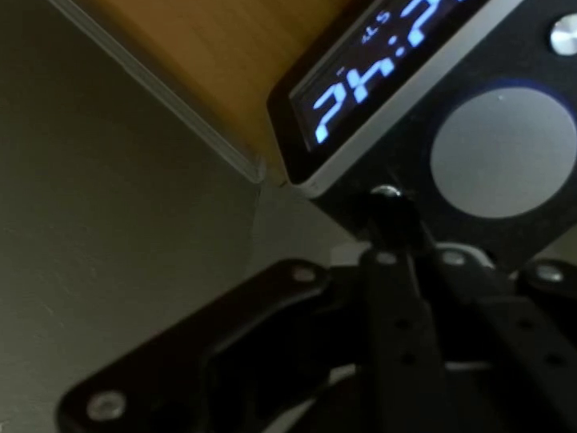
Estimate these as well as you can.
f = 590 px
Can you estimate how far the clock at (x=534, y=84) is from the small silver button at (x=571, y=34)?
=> Best guess: 1.5 cm.
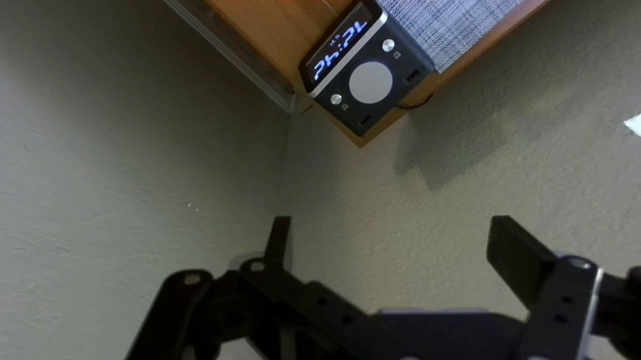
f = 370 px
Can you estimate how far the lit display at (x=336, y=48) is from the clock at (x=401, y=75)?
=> Best guess: 6.6 cm.
